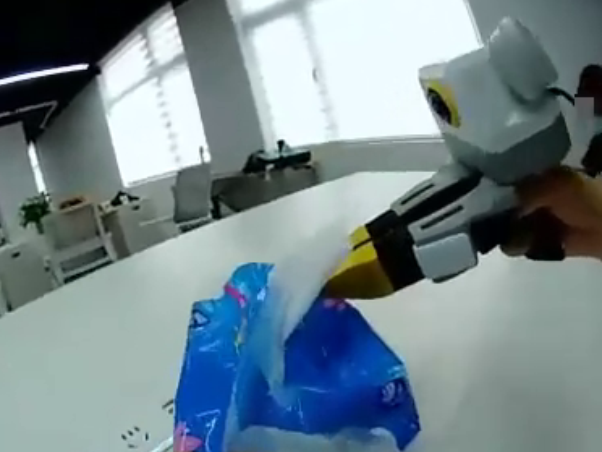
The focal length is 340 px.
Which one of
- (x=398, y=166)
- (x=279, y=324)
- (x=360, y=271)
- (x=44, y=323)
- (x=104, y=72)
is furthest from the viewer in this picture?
(x=104, y=72)

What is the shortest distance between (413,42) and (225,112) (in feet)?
5.63

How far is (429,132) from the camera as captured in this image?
1.93 m

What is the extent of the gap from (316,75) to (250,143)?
84.0 centimetres

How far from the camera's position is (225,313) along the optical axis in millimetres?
188

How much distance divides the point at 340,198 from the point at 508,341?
88.7 centimetres

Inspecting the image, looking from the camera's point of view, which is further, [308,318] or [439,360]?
[439,360]

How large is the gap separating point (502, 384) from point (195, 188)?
103.26 inches

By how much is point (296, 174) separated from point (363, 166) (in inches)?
17.17

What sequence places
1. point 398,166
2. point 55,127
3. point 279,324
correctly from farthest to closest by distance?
1. point 55,127
2. point 398,166
3. point 279,324

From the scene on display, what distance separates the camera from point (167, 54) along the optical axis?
10.422ft

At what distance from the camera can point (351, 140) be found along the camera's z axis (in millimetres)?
2257

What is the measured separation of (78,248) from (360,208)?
249.3 cm

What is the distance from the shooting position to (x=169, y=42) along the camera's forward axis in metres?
3.10

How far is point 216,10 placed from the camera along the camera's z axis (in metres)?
2.58

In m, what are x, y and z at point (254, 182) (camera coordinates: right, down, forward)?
(-0.303, -0.298, 2.304)

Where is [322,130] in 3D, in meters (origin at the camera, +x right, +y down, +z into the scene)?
(0.177, -0.682, 2.389)

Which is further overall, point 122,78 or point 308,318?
point 122,78

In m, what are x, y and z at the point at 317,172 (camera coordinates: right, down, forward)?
(0.129, -0.379, 2.417)

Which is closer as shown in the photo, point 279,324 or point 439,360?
point 279,324

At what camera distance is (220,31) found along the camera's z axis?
261.9cm

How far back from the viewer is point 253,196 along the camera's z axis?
2.36 metres

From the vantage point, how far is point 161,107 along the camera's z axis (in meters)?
3.44
